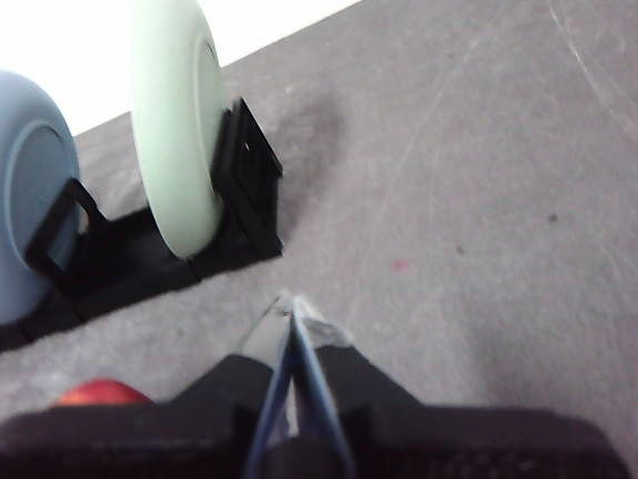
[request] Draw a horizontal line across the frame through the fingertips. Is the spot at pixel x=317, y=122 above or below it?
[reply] above
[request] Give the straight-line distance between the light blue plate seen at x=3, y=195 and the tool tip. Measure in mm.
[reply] about 293 millimetres
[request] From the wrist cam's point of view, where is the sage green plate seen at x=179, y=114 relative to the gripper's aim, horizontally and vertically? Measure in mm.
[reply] left: 65 millimetres; up: 21 millimetres
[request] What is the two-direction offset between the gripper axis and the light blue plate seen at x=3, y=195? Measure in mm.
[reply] left: 199 millimetres; down: 42 millimetres
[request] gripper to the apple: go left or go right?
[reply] left
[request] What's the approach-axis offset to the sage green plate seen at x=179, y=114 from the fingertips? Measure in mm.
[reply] about 175 millimetres
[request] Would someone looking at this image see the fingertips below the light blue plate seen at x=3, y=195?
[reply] yes
